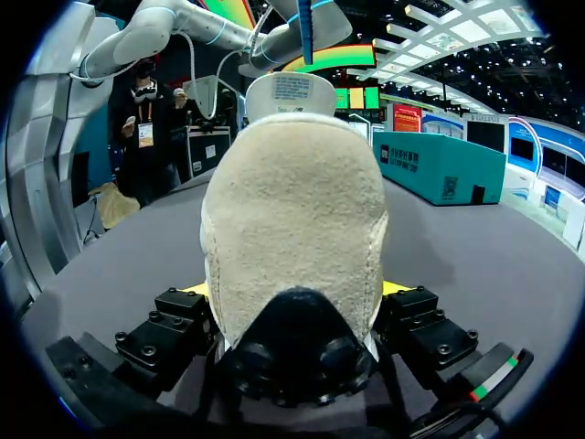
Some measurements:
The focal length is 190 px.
Estimate the camera's range to the point at <441, 167>. Reply in plain English.
As far as I can tell, the point at <441, 167> is 11.3 inches from the camera.
Which would the camera see as farther away: the point at <444, 147> or the point at <398, 83>? Reply in plain English.
Given the point at <444, 147> and the point at <398, 83>, the farther one from the lens is the point at <398, 83>.
nearer the camera? the point at <254, 242> or the point at <311, 85>
Reply in plain English.
When the point at <254, 242> and the point at <311, 85> are compared by distance to the camera, the closer is the point at <254, 242>.
The point at <200, 143> vs the point at <254, 200>: is the first one nearer the camera?
No.
Say how far the point at <200, 143> is from the point at <254, 200>. Reply in plain English.
The 3D distance between the point at <200, 143> and the point at <254, 200> comes to 93.2 inches.
Estimate the distance that separates the point at <311, 85> and the point at <444, 147>. Reply in plain English.
As the crow flies, the point at <311, 85> to the point at <444, 147> is 11.6 inches.
